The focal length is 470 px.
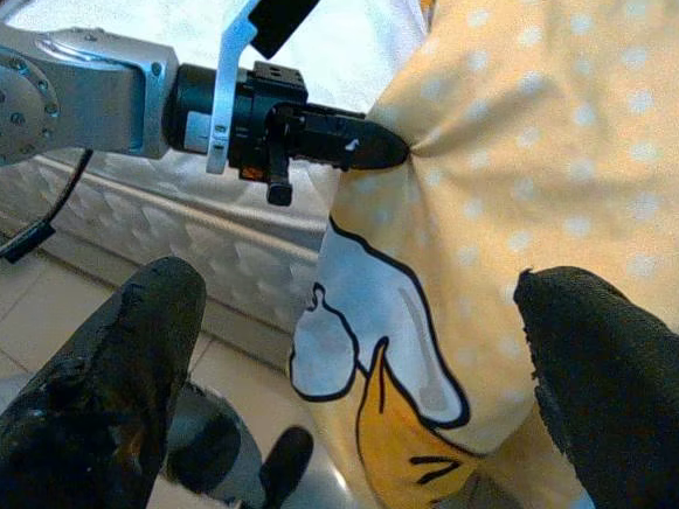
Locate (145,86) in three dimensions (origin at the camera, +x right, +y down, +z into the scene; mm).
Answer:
(-92, -79, 218)

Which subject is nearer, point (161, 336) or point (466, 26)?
point (161, 336)

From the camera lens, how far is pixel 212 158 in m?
0.236

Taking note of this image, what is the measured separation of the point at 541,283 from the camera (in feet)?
0.307

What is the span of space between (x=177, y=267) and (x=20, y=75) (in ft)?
0.502

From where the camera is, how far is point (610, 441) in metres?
0.073

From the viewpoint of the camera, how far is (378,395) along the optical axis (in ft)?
1.069

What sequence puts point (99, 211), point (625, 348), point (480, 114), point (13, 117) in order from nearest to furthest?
point (625, 348)
point (13, 117)
point (480, 114)
point (99, 211)

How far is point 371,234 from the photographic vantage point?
31.8 centimetres

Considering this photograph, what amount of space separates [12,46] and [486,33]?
22.0cm

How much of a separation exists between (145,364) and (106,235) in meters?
0.725

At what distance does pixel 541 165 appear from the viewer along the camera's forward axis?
230 millimetres

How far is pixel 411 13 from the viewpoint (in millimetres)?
390

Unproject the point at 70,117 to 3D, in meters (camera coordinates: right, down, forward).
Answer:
(-0.122, -0.062, 0.208)

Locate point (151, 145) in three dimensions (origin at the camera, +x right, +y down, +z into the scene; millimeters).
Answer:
(-95, -55, 235)

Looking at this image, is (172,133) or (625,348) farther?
(172,133)

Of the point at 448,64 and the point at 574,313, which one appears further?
the point at 448,64

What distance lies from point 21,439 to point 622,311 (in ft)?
0.283

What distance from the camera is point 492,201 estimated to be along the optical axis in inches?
9.72

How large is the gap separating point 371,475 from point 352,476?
0.025 meters

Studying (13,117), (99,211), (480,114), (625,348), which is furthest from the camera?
(99,211)

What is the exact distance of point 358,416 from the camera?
1.134ft

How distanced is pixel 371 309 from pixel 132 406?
275 mm
